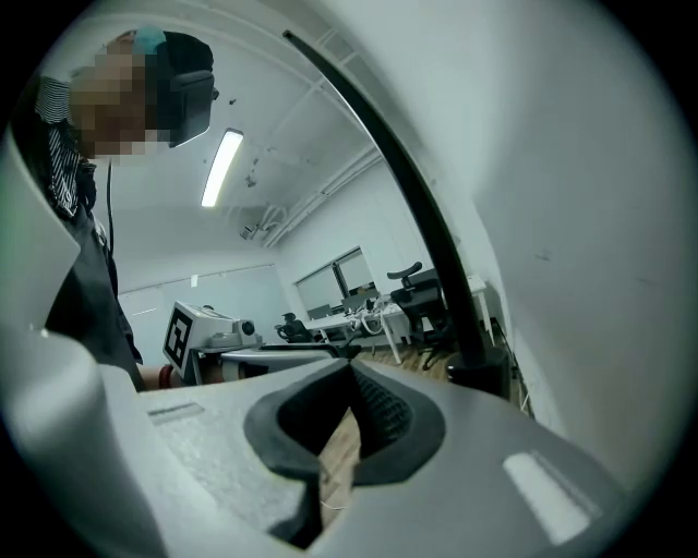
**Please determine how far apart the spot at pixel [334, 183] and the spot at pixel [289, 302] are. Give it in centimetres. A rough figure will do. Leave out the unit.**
262

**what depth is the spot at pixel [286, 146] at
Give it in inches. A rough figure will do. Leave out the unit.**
66

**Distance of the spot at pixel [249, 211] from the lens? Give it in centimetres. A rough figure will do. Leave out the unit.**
267

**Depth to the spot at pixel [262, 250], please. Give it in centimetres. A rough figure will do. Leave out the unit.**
331

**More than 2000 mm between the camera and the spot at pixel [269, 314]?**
Yes.

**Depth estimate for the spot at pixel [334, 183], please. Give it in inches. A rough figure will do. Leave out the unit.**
95

